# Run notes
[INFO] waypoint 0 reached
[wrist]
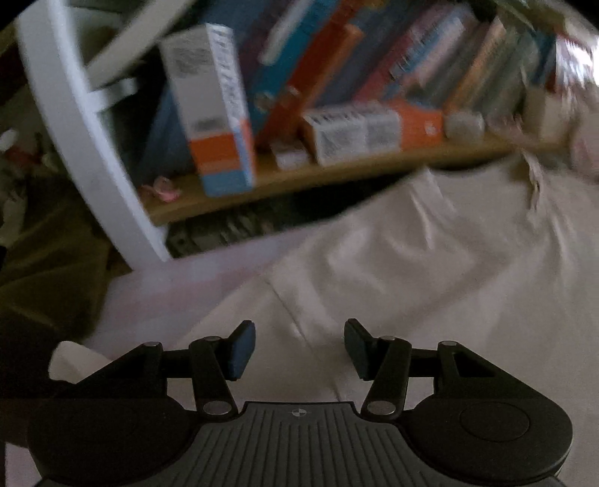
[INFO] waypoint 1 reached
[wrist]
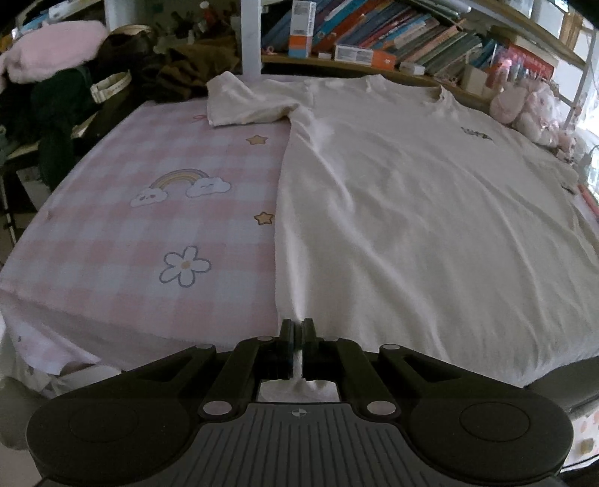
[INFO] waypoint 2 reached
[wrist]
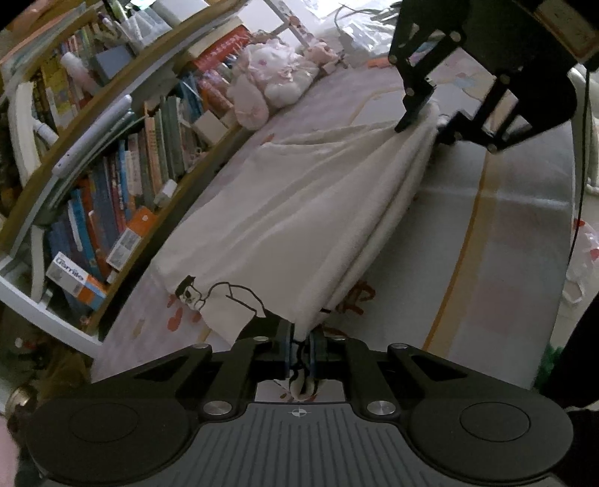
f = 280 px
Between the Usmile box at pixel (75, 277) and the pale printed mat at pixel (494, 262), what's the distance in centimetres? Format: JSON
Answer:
{"answer_cm": 63.4}
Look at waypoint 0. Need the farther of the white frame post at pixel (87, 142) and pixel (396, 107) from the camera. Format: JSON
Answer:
{"answer": "pixel (396, 107)"}
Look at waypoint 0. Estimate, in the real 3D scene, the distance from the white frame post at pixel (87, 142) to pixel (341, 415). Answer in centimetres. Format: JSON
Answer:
{"answer_cm": 23.2}
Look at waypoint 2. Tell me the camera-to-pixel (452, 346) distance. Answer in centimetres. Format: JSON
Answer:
{"answer_cm": 12.1}
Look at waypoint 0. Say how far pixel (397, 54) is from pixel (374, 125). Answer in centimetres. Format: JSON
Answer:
{"answer_cm": 9.9}
